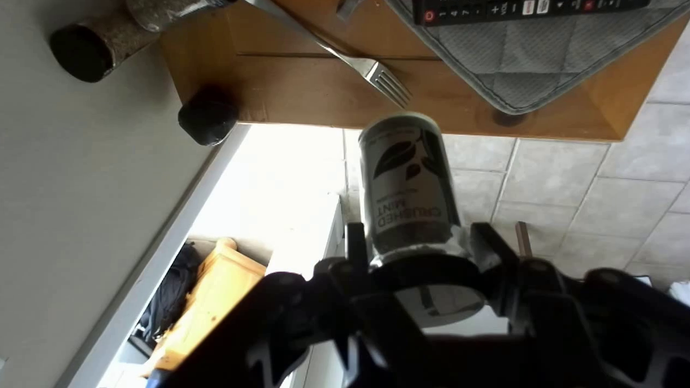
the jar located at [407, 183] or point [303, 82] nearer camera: jar located at [407, 183]
